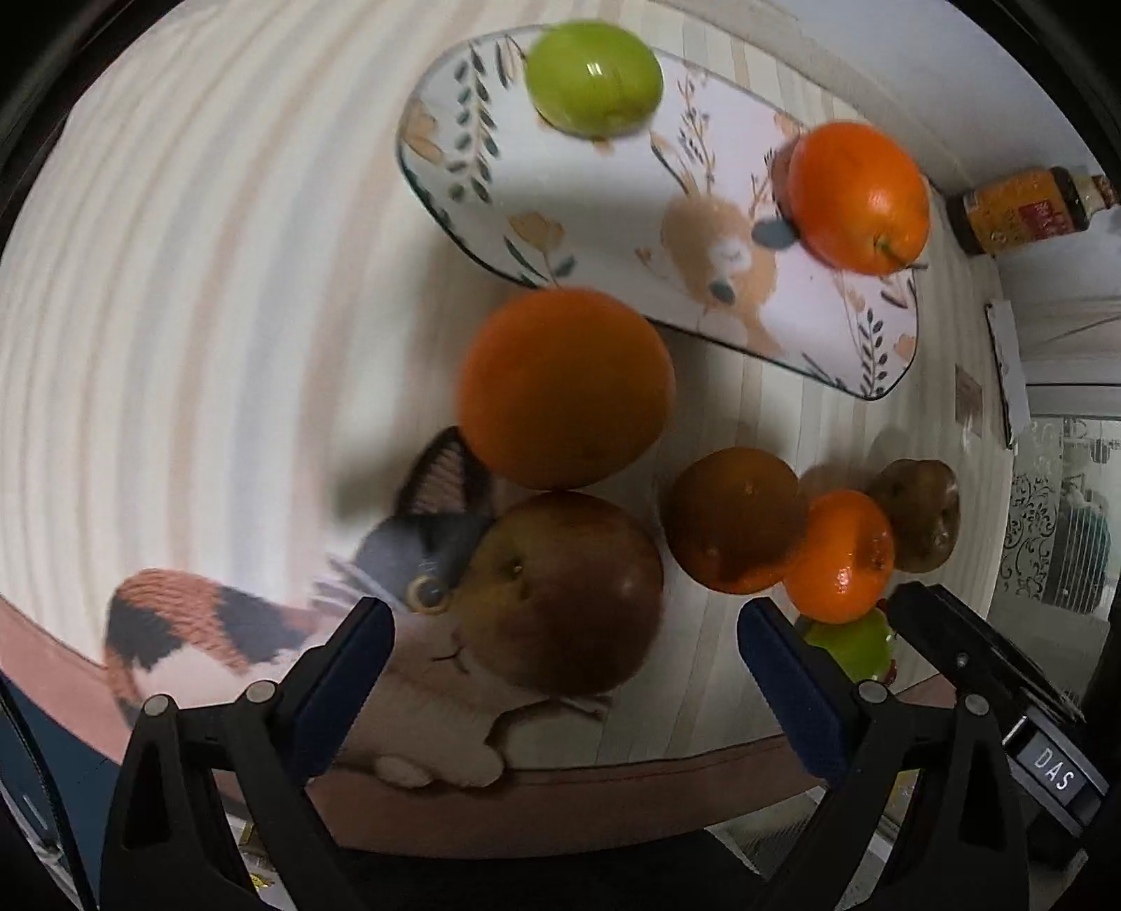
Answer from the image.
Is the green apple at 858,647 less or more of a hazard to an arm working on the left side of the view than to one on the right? less
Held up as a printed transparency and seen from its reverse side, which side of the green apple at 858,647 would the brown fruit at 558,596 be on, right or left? right
